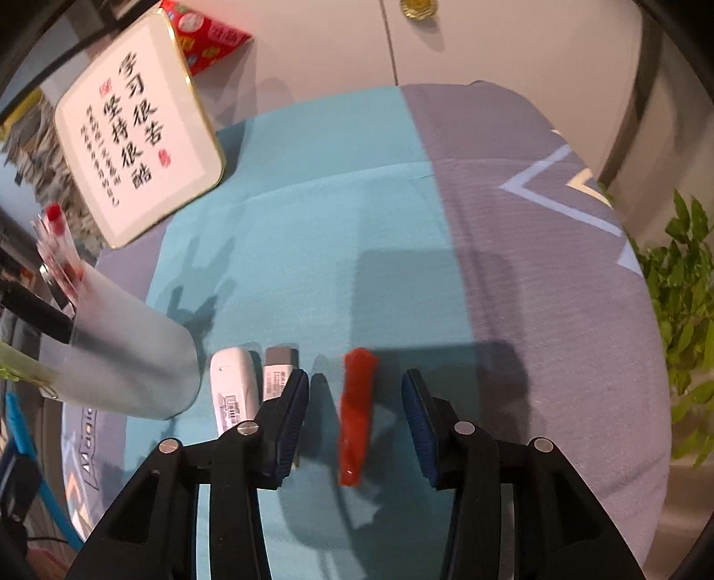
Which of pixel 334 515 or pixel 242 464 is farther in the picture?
pixel 334 515

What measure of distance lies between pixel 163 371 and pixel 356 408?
0.111 meters

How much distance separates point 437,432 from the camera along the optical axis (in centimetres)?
7.6

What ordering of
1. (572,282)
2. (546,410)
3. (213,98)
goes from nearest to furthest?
(546,410) < (572,282) < (213,98)

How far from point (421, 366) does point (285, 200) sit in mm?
159

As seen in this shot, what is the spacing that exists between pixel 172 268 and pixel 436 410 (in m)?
0.232

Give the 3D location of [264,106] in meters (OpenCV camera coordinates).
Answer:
(-0.186, -0.408, 0.436)

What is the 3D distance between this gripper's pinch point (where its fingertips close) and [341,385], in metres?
0.012

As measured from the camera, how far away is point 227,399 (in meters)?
0.127

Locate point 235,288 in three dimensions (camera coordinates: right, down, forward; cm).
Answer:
(-8.2, -1.1, 17.6)

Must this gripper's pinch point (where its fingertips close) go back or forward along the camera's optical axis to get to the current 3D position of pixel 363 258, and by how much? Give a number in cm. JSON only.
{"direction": "forward", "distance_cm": 3.5}

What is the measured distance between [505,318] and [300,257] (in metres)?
0.129

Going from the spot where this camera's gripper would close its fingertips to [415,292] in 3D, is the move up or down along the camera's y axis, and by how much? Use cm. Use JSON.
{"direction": "up", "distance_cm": 4.3}

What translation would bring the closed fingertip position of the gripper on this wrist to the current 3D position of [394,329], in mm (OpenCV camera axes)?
(20, -24, 14)

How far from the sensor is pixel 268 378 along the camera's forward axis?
0.441 ft

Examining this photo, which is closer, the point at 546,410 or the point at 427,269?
the point at 546,410

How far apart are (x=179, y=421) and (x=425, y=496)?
6.15 inches

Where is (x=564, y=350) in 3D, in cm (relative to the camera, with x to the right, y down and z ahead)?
(11.4, 2.5, 11.7)

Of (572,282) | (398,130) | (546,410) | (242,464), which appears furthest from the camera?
(398,130)

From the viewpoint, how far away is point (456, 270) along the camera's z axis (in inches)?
5.88

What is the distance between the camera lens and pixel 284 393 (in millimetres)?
101

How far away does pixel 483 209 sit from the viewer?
6.37 inches

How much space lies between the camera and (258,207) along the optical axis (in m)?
0.205

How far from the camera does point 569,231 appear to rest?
0.466 feet

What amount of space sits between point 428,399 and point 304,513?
0.302 ft

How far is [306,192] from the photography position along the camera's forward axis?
0.656 ft
